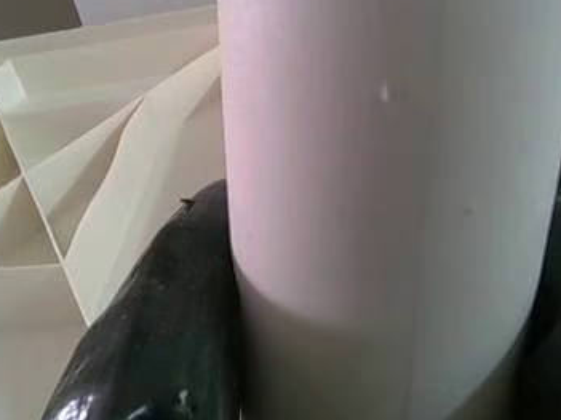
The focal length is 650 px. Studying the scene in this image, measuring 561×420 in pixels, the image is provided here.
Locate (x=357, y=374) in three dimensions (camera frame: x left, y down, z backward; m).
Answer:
(-0.008, 0.016, -0.064)

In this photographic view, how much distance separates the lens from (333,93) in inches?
2.15

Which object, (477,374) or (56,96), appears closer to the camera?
(477,374)

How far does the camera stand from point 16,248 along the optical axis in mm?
313

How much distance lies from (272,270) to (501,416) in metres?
0.029

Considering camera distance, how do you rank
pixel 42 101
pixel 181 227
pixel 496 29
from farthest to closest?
pixel 42 101, pixel 181 227, pixel 496 29

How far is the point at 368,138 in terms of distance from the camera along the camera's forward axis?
0.179 ft

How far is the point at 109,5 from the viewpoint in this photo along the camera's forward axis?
61.8 centimetres

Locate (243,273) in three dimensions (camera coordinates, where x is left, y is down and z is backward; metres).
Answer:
(0.004, 0.007, -0.069)

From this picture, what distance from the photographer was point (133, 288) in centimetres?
6.8

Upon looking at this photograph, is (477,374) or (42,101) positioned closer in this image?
(477,374)

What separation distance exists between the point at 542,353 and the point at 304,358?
24 millimetres

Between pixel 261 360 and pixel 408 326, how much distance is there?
18mm

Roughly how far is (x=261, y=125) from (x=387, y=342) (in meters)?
0.024

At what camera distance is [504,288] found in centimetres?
6.1

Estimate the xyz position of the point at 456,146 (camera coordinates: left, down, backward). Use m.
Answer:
(-0.015, -0.006, -0.054)

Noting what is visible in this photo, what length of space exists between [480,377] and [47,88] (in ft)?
1.485

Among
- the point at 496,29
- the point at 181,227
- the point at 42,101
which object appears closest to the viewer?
the point at 496,29

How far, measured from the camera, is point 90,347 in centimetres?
6.4

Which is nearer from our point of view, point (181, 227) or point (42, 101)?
point (181, 227)

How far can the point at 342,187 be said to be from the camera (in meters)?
0.057

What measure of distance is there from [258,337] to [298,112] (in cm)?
2.6

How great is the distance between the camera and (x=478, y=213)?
5.7 centimetres
